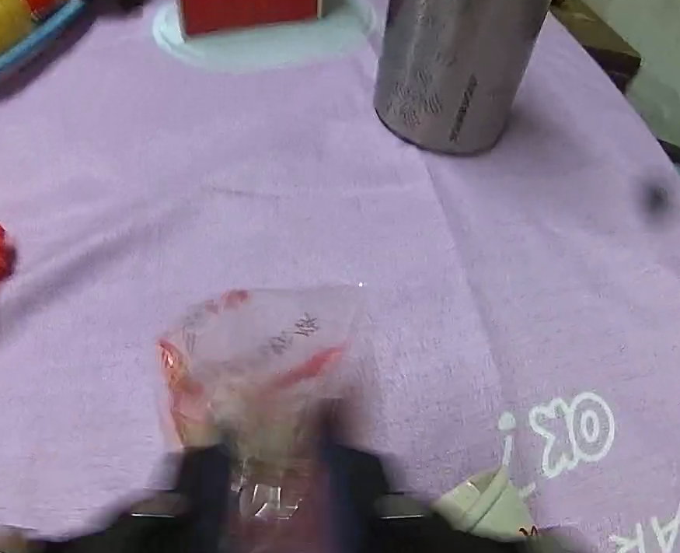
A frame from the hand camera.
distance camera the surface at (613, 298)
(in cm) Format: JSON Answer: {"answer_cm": 19.2}
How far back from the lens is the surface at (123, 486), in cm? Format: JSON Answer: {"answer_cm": 13.4}
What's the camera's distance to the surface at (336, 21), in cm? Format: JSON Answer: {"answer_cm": 29.8}
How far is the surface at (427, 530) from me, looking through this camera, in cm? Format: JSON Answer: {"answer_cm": 7.7}
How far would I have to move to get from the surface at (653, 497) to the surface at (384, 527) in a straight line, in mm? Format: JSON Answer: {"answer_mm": 141}
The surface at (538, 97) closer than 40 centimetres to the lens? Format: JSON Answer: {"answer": true}
